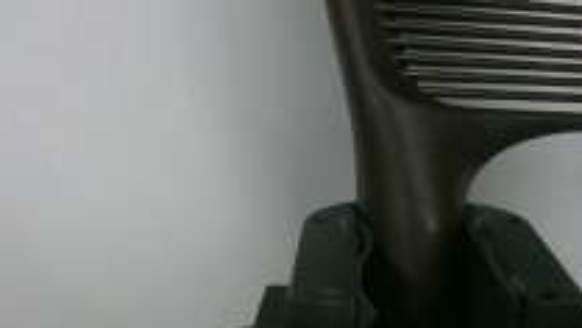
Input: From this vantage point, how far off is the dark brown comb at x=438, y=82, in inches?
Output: 3.5 in.
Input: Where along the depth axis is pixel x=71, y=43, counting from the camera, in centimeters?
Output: 14.4 cm.
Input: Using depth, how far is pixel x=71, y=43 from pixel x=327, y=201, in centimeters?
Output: 6.7 cm.
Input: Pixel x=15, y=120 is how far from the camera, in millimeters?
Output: 141 mm.
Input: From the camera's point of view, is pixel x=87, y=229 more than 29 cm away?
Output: No.
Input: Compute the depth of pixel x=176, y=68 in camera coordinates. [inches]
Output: 5.6 in.
